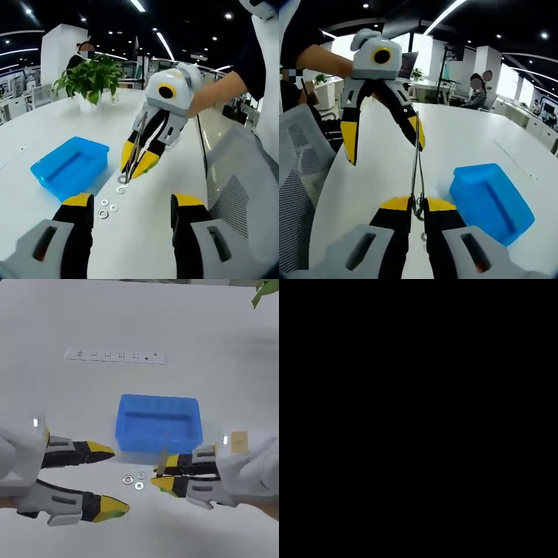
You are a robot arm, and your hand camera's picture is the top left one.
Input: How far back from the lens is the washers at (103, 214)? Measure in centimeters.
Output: 18.6 cm
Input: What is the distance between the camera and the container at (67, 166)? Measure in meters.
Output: 0.276 m
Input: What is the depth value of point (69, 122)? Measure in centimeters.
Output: 51.9 cm
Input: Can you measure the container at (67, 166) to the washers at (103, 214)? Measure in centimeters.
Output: 16.6 cm
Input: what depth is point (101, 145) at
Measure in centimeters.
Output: 29.2 cm
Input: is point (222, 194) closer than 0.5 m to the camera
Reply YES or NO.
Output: YES
